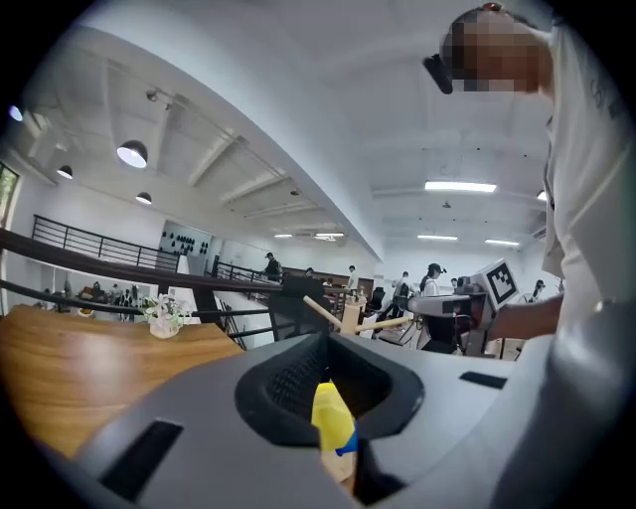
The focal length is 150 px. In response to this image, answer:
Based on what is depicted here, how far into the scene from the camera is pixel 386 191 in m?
3.375

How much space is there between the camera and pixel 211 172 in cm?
389.7

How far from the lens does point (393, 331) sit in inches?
141.84

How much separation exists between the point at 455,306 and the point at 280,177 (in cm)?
436.0

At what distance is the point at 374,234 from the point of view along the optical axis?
396.0cm

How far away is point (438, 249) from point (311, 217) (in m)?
4.867

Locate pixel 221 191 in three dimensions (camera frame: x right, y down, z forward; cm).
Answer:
(-389.9, -258.3, 503.2)

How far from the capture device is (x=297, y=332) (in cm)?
96.5

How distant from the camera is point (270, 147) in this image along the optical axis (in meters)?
1.105

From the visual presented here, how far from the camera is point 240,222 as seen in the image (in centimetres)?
674.9

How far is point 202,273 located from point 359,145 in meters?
8.167

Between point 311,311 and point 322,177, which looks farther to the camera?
point 322,177

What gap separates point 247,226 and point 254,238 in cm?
69.3

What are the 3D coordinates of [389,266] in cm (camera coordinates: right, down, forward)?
(264.5, 39.2, 546.0)

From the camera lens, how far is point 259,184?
4.134 m

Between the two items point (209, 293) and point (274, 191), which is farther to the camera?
point (209, 293)

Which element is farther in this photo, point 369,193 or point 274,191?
point 274,191
